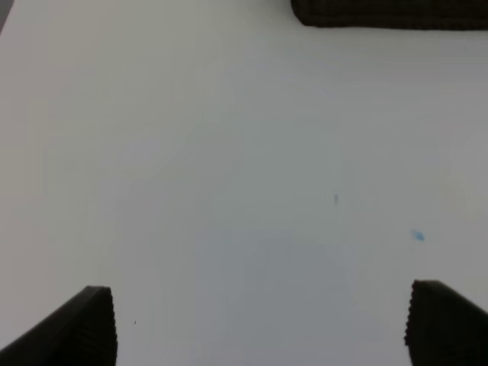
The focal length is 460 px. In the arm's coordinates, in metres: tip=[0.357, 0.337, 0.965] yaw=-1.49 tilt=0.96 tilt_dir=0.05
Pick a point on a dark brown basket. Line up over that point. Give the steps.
Dark brown basket: at (404, 14)
Spot straight below the gripper: below the picture
Error right in the picture ≈ 0.168 m
Error up in the picture ≈ 0.357 m
Picture right, in the arm's axes = (cos(yaw), sin(yaw)) = (cos(-1.49), sin(-1.49)) = (0.081, -0.997)
Picture up, in the arm's axes = (-sin(yaw), cos(yaw)) = (0.997, 0.081)
Move = error right · picture right + error up · picture up = 0.168 · (0.081, -0.997) + 0.357 · (0.997, 0.081) = (0.370, -0.139) m
Target = tip + move = (0.357, 0.337) + (0.370, -0.139) = (0.727, 0.198) m
Length of the move = √(0.370² + (-0.139)²) = 0.395 m
Lined up already (within 0.02 m)? 0.395 ≥ 0.02, so no
